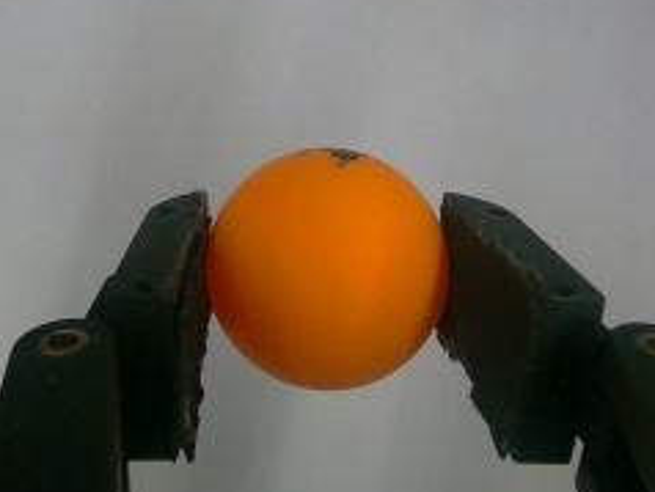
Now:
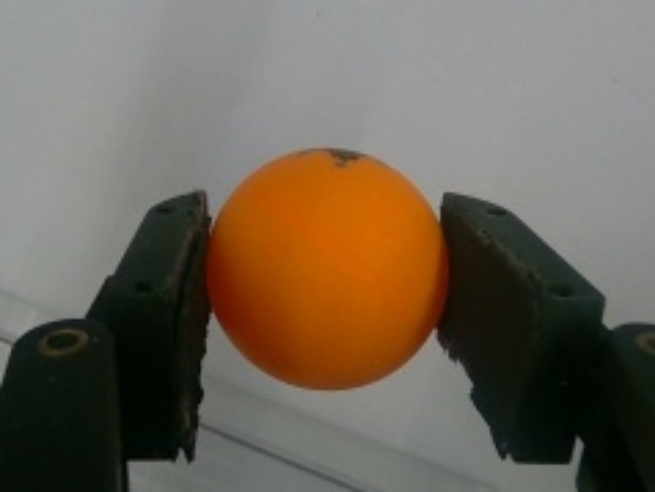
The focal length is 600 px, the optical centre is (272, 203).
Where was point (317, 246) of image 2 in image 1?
moved
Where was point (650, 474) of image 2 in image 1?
on the gripper
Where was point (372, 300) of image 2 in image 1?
moved
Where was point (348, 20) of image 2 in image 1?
hidden
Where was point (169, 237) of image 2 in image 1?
on the gripper
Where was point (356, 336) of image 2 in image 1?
moved
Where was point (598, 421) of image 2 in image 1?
on the gripper
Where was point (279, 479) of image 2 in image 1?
out of view
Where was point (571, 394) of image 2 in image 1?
on the gripper
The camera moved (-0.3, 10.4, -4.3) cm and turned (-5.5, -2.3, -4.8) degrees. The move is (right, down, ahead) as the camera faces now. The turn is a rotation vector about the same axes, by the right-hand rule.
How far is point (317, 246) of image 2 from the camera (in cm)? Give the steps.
Match in image 1: it moved, so can't triangulate
Depth: about 7.8 cm
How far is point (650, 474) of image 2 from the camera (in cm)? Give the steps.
Match in image 1: it moves with the camera, so can't triangulate
Depth: about 5.3 cm
